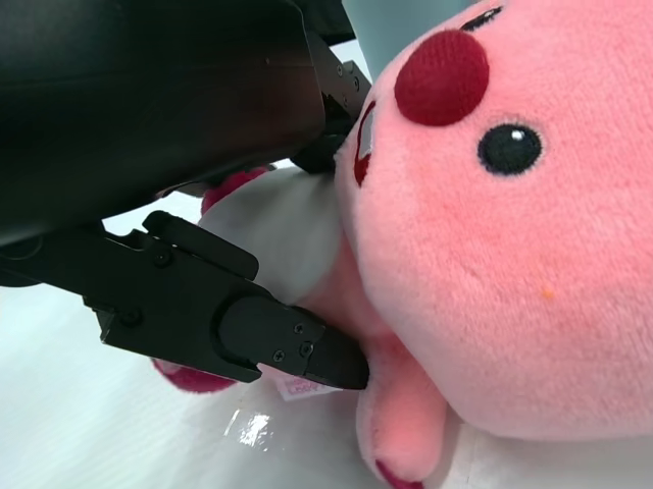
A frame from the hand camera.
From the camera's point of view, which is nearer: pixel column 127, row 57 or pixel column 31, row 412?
Pixel column 127, row 57.
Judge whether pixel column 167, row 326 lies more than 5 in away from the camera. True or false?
False.
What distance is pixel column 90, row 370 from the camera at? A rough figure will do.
8 in.
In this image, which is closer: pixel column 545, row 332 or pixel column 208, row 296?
Pixel column 545, row 332.
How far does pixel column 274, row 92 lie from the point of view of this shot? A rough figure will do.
3 in.
